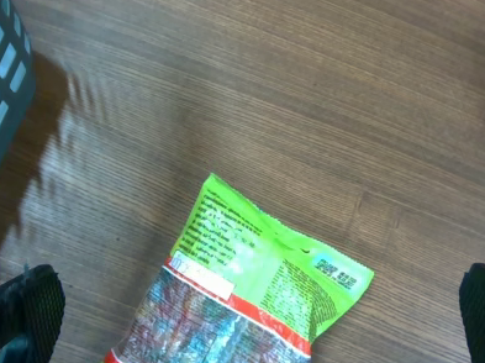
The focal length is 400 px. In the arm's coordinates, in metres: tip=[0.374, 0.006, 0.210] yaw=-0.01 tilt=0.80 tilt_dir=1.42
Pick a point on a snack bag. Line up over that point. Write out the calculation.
Snack bag: at (256, 287)
Going straight down, the gripper lands at: (220, 285)
Offset right in the image ≈ 0.023 m
Offset up in the image ≈ -0.002 m
Image right, in the arm's axes = (cos(yaw), sin(yaw)) = (cos(-0.01), sin(-0.01)) = (1.000, -0.010)
Image up, in the arm's axes = (-sin(yaw), cos(yaw)) = (0.010, 1.000)
Move = offset right × image right + offset up × image up = 0.023 × (1.000, -0.010) + (-0.002) × (0.010, 1.000) = (0.023, -0.002) m
Target = tip + move = (0.374, 0.006) + (0.023, -0.002) = (0.397, 0.004) m
Distance to move = √(0.023² + (-0.002)²) = 0.023 m
Lined up already (within 0.02 m)? 0.023 ≥ 0.02, so no
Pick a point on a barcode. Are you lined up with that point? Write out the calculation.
Barcode: at (346, 280)
Going straight down, the gripper lands at: (220, 285)
Offset right in the image ≈ 0.091 m
Offset up in the image ≈ 0.004 m
Image right, in the arm's axes = (cos(yaw), sin(yaw)) = (cos(-0.01), sin(-0.01)) = (1.000, -0.010)
Image up, in the arm's axes = (-sin(yaw), cos(yaw)) = (0.010, 1.000)
Move = offset right × image right + offset up × image up = 0.091 × (1.000, -0.010) + 0.004 × (0.010, 1.000) = (0.091, 0.003) m
Target = tip + move = (0.374, 0.006) + (0.091, 0.003) = (0.465, 0.009) m
Distance to move = √(0.091² + 0.003²) = 0.091 m
Lined up (within 0.02 m)? 0.091 ≥ 0.02, so no
